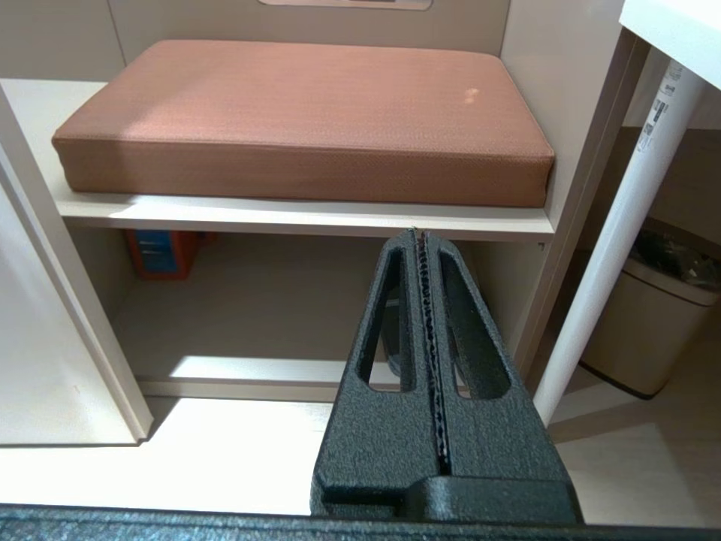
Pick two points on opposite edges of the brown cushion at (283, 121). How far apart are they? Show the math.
True span ≈ 68.1 cm
Opposite edges: (74, 113), (541, 131)
Apparent span = sqrt((541 - 74)^2 + (131 - 113)^2) = 467 px
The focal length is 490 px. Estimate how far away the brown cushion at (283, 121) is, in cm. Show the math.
Depth = focal length * true span / apparent span = 490 * 68.1 / 467 = 71.5 cm
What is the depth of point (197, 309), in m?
1.046
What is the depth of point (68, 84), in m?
1.025
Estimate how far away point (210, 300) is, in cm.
106.6
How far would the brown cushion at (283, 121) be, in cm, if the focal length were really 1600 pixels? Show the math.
Depth = focal length * true span / apparent span = 1600 * 68.1 / 467 = 233.3 cm
